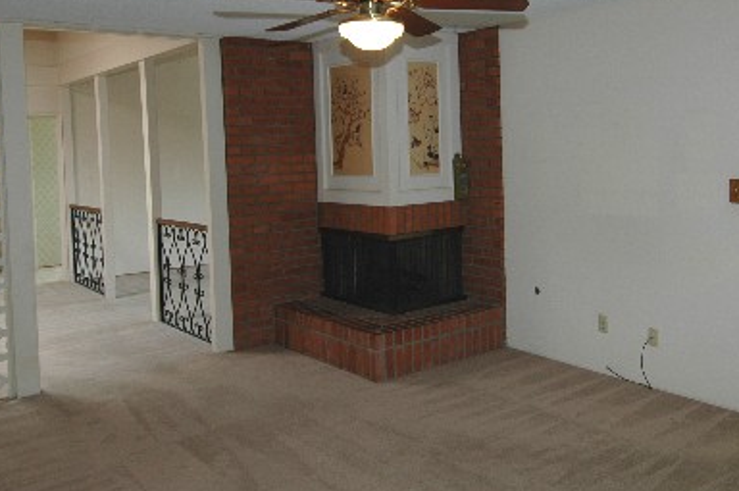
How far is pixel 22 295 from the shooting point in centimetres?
486

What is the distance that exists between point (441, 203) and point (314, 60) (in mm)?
1567

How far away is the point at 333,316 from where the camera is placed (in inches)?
209

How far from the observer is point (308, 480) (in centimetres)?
349

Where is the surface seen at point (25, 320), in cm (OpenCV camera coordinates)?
(-220, 46, 490)

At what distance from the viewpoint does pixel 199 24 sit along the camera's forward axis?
15.9 ft

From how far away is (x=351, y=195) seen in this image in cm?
550

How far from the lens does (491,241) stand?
5422 millimetres

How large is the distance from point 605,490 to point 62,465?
2646mm

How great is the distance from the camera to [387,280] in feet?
17.5

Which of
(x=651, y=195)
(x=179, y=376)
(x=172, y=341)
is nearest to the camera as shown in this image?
(x=651, y=195)

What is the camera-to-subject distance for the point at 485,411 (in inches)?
166

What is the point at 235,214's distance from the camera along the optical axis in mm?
5578

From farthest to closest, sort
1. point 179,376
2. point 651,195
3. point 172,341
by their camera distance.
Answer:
point 172,341 → point 179,376 → point 651,195

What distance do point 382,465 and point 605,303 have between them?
1.94m

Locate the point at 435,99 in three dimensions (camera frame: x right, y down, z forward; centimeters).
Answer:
(51, -111, 532)

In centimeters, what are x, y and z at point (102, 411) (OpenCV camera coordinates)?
(-158, 97, 458)

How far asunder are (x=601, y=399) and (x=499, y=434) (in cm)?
80

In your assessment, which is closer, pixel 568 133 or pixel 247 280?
pixel 568 133

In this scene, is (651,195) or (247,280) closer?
(651,195)

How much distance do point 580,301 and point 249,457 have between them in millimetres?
2371

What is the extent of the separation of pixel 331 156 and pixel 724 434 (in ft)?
11.0

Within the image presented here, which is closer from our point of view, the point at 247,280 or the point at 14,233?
the point at 14,233
